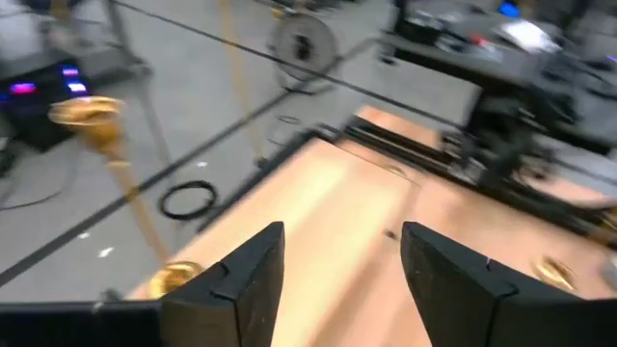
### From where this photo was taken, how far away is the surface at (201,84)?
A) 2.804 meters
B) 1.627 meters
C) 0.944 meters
A

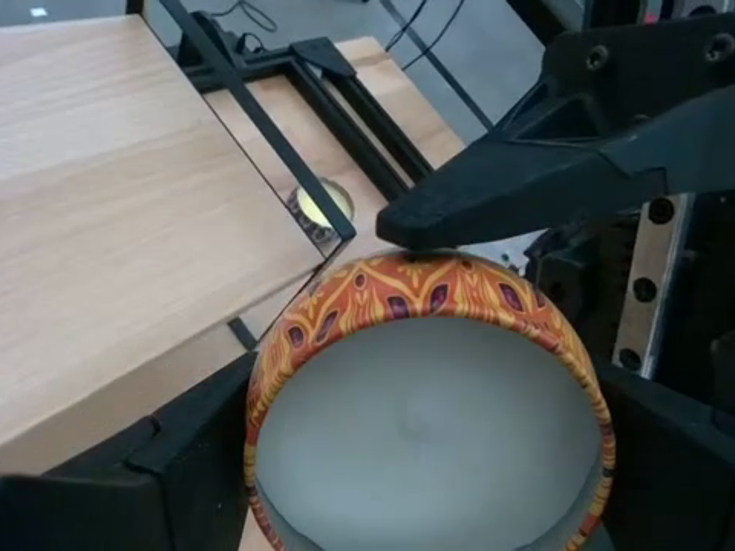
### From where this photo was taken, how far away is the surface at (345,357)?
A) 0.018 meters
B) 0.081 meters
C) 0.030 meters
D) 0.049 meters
B

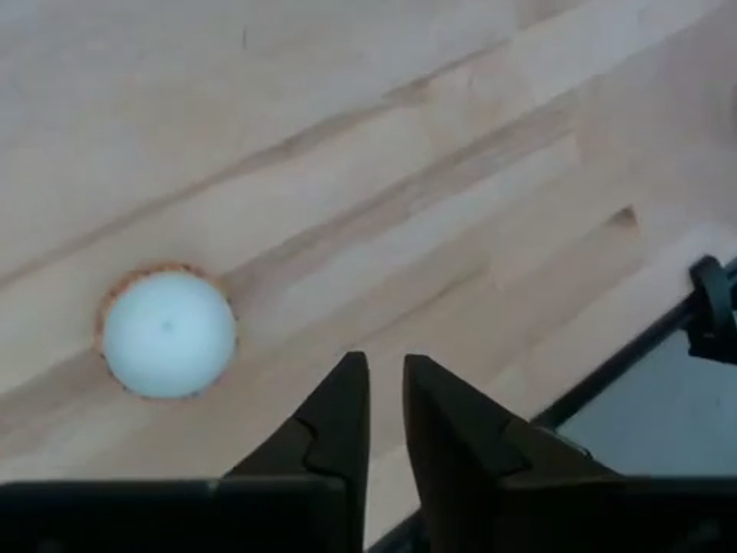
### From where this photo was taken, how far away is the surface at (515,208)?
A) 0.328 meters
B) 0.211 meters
A

